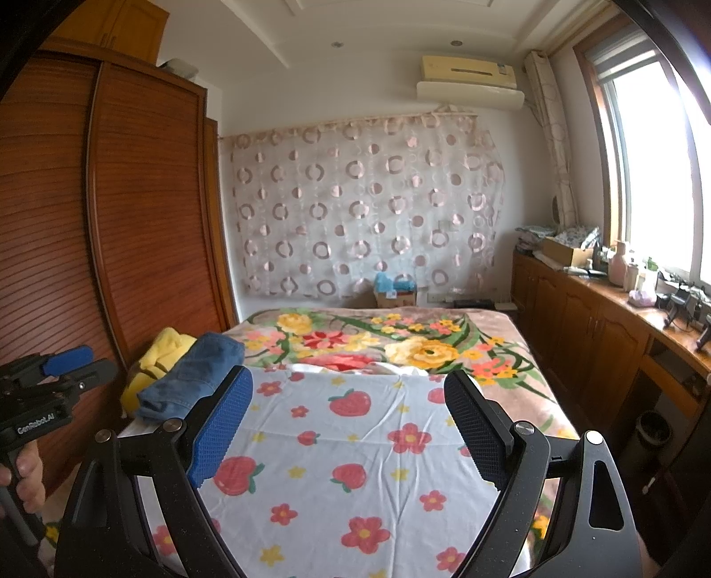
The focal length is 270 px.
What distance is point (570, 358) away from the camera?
44.52 inches

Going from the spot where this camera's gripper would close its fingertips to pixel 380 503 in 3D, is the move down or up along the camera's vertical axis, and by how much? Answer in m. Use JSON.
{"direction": "down", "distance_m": 0.230}

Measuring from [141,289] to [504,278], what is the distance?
2.39m

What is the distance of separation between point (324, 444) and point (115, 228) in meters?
0.99

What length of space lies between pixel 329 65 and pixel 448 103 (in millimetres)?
1027

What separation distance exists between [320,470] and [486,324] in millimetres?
1242

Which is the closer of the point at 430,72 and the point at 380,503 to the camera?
the point at 380,503

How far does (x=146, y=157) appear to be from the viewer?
2.612 feet

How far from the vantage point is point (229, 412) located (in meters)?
0.08

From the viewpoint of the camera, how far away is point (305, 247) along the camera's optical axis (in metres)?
2.19

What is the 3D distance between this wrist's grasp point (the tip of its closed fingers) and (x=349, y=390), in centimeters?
41.5

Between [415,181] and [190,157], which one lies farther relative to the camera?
[415,181]

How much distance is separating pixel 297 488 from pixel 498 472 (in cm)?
34.0

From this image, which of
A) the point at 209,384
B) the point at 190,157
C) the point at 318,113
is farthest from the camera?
the point at 318,113

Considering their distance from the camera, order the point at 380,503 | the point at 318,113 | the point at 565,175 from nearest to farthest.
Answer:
the point at 380,503, the point at 565,175, the point at 318,113

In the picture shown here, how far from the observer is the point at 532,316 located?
165.3cm

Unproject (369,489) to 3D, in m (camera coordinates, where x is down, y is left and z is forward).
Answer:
(0.259, -0.029, 0.298)

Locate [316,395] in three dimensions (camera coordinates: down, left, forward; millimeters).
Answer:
(196, 60, 508)

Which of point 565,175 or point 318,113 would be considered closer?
point 565,175

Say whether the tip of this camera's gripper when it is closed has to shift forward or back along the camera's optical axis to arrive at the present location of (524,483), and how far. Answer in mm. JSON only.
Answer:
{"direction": "back", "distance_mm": 83}

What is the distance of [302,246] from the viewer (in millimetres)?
2191

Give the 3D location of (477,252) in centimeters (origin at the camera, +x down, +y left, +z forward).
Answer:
(-32.9, -101.3, 196.1)

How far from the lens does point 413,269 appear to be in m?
2.12

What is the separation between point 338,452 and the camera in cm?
36.8

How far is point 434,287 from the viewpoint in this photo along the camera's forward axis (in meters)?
2.12

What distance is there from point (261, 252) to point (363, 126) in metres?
1.34

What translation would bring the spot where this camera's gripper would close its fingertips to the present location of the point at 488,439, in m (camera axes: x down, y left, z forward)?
(0.010, -0.044, -0.058)
